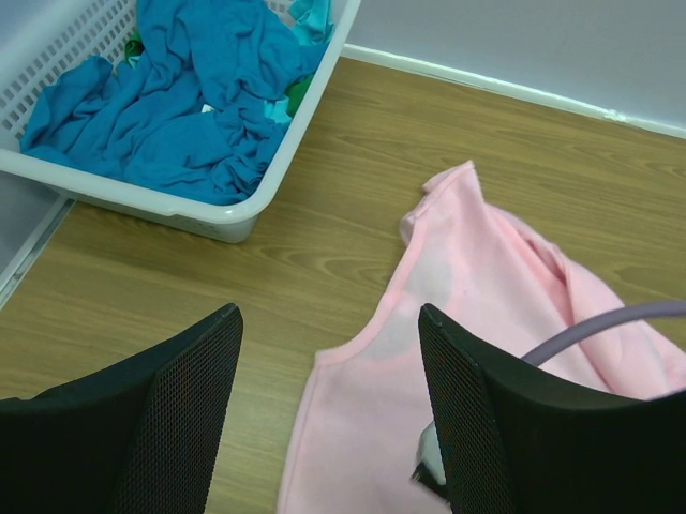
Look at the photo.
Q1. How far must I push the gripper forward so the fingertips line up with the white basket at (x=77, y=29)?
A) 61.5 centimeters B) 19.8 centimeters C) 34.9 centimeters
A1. C

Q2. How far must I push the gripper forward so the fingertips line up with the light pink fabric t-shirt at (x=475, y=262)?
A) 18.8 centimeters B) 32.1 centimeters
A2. A

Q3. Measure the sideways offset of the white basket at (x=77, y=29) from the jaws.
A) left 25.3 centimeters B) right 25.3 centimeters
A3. A

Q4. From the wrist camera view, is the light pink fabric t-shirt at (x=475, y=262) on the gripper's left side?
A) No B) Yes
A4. A

